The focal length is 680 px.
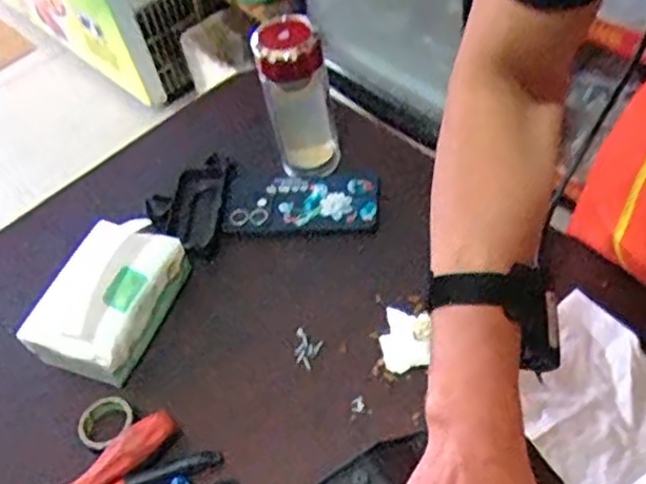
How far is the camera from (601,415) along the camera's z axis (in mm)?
545

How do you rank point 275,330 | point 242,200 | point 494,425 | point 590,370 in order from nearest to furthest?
1. point 494,425
2. point 590,370
3. point 275,330
4. point 242,200

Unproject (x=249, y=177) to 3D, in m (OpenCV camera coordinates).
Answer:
(-0.081, -0.070, 0.766)

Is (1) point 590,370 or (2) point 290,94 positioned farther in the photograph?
(2) point 290,94

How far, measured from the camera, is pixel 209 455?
567mm

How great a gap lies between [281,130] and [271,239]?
127mm

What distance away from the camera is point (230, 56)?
80.51 inches

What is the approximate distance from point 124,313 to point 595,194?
1.437 feet

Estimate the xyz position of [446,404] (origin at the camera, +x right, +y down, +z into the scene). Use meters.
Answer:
(0.074, 0.098, 0.405)

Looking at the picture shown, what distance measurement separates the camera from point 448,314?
0.422 metres

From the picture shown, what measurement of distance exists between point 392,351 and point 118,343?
0.243 metres

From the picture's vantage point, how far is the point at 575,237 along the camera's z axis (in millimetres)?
648

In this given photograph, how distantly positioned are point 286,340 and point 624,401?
0.982ft

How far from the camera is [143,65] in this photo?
83.99 inches

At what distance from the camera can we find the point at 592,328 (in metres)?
0.595

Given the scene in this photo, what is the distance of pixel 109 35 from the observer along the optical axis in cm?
217.5

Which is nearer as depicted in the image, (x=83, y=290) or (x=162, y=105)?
(x=83, y=290)

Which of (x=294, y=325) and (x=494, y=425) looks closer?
(x=494, y=425)

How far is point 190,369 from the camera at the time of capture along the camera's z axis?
0.615 meters

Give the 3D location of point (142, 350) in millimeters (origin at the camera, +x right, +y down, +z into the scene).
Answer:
(-167, 101, 638)

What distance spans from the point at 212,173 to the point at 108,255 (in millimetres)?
175

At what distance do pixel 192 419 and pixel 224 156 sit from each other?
32.4 cm

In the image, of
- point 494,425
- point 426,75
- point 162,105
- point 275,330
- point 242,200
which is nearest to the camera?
point 494,425
